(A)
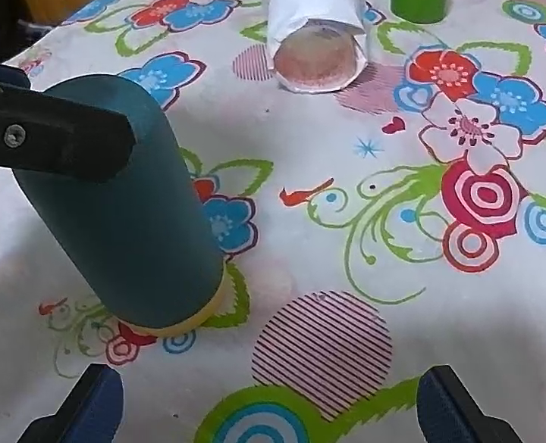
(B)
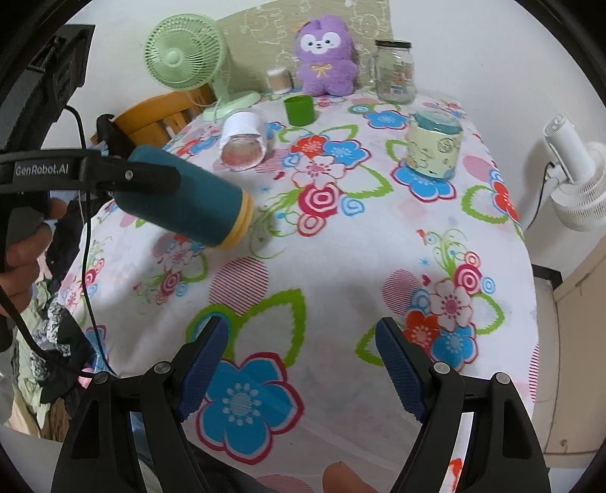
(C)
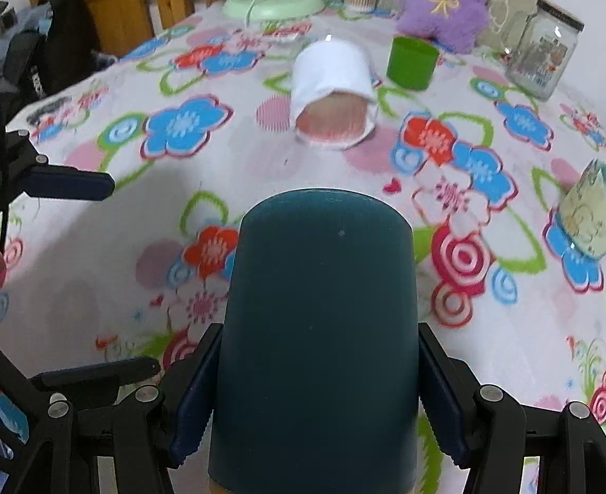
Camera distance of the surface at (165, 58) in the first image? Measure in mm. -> ~368 mm
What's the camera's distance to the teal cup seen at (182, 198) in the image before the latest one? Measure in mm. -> ~139 mm
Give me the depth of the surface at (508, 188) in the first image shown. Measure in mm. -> ~234 mm
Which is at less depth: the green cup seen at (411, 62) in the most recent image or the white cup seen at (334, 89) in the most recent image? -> the white cup
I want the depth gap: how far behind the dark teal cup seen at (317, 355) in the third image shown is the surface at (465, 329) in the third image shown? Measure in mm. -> ~96 mm
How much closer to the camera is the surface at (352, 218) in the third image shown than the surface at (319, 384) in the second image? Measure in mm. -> 51 mm
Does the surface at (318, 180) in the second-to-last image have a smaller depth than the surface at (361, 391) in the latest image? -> no
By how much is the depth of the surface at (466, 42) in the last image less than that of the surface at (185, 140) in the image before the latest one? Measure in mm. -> 105 mm
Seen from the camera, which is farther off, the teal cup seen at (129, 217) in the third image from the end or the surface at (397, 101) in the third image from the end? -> the surface at (397, 101) in the third image from the end
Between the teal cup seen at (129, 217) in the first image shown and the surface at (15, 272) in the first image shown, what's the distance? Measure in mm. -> ~143 mm
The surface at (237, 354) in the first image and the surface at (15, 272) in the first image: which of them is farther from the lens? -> the surface at (15, 272) in the first image
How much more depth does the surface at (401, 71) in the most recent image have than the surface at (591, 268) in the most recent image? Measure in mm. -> ~94 mm
